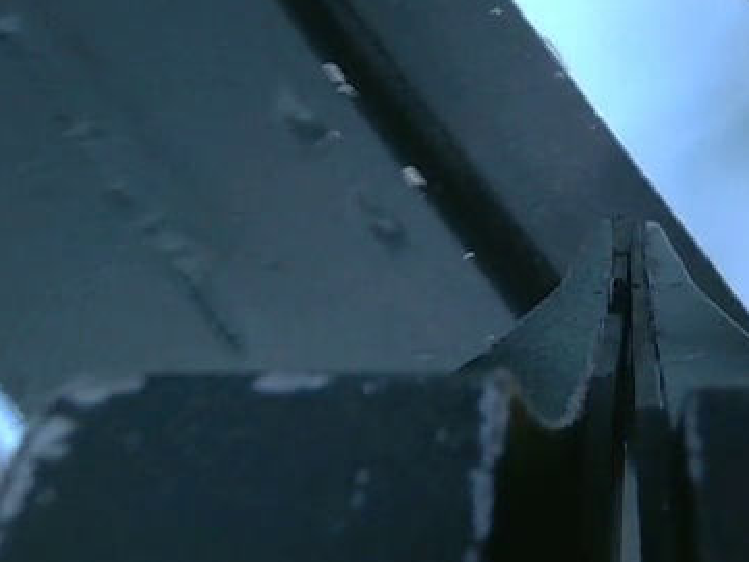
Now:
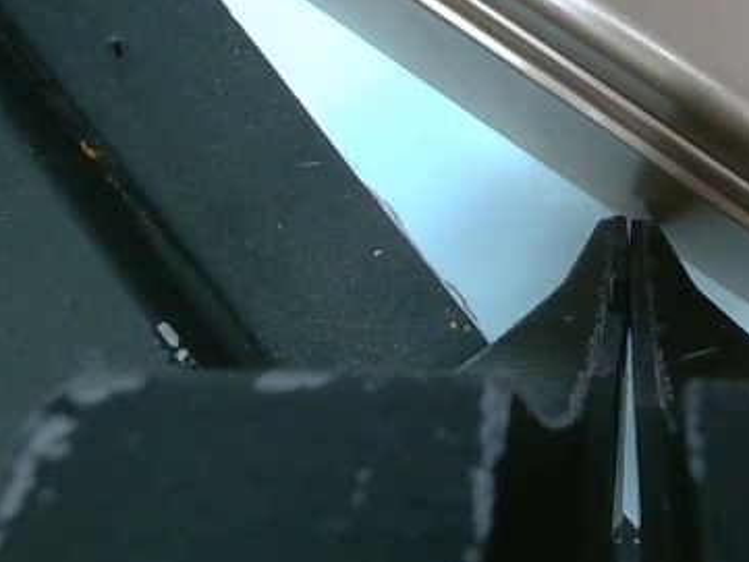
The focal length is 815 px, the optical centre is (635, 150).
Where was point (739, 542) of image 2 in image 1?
on the gripper
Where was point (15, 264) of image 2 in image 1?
[228, 16]
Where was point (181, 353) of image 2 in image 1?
[341, 87]
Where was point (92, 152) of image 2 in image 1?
out of view
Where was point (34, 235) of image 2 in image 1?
out of view
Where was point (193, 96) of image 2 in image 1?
out of view
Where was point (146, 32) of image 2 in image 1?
out of view
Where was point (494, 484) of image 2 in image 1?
on the gripper
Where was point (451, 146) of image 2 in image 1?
out of view
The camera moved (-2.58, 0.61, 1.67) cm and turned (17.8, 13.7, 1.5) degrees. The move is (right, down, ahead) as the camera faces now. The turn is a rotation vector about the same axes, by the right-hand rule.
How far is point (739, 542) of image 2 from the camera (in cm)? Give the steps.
Same point in image 1: it moves with the camera, so can't triangulate
Depth by eye ≈ 3.0 cm
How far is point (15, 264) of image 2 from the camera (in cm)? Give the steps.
Same point in image 1: (228, 16)
Lens distortion: too large to triangulate
Depth by eye ≈ 13.8 cm
